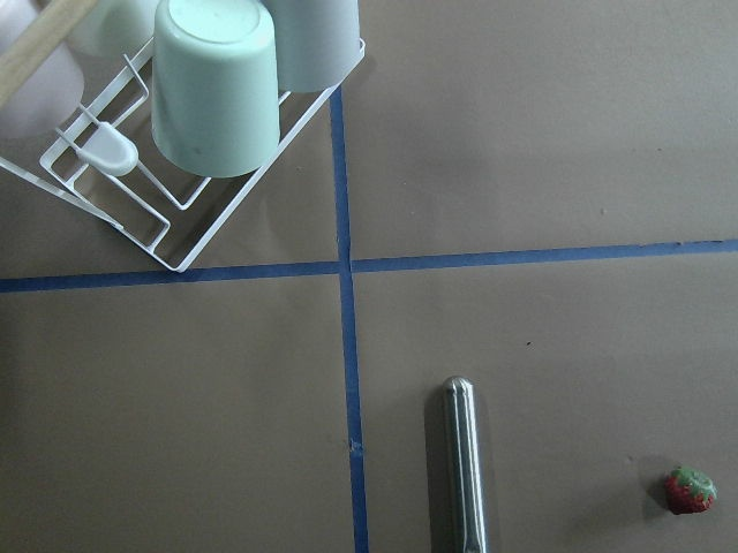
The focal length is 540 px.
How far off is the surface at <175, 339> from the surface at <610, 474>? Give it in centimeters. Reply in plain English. Straight-line distance, the surface at <610, 474> to the surface at <175, 339>: 34.0 cm.
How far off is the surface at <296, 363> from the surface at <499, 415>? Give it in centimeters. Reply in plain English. Straight-line distance, the surface at <499, 415> to the surface at <296, 363>: 15.7 cm.
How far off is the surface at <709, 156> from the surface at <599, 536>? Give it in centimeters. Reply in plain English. Straight-line distance, the surface at <599, 536> to the surface at <709, 156>: 31.2 cm.
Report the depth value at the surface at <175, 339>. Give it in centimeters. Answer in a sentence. The estimated depth of the surface at <175, 339> from the camera is 39.5 cm.
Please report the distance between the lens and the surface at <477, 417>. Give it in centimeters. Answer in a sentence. Along the camera's viewing axis, the surface at <477, 417> is 40.2 cm out.
